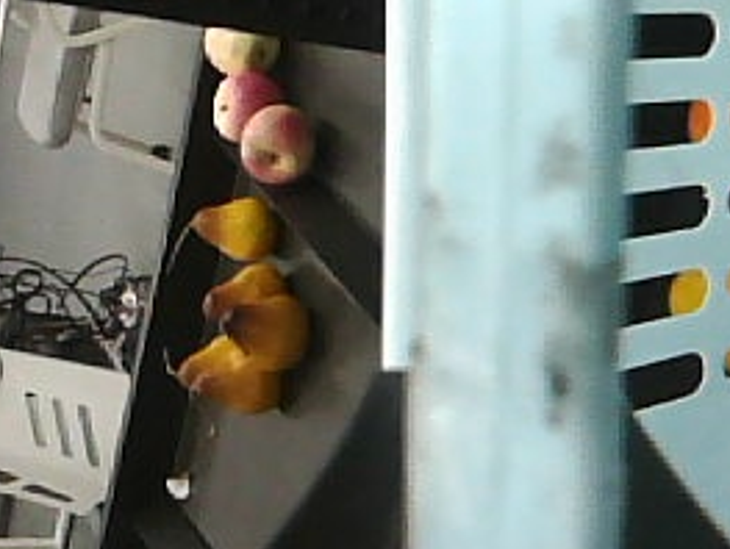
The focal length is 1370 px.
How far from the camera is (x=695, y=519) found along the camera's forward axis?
8.9 cm

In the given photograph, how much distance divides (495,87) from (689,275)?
0.227 meters

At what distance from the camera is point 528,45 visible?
77mm

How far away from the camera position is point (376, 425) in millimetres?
103

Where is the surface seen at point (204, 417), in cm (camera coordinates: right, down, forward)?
(-18.6, 16.5, 166.6)

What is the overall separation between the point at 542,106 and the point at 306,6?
0.737 metres

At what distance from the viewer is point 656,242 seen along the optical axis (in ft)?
0.962

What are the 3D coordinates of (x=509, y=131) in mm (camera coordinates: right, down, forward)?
(8, -8, 78)

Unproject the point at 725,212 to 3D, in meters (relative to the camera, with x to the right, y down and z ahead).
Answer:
(0.077, -0.013, 0.287)

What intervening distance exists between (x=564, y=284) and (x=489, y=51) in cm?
1.4

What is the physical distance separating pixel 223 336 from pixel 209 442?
0.214 m

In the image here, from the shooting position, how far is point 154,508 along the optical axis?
1.721 m

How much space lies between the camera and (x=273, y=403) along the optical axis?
57.83 inches

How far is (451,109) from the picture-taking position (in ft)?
0.263

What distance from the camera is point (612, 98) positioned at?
0.252 feet

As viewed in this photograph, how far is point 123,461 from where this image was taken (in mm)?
1695

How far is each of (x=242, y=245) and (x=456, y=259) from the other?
1428mm
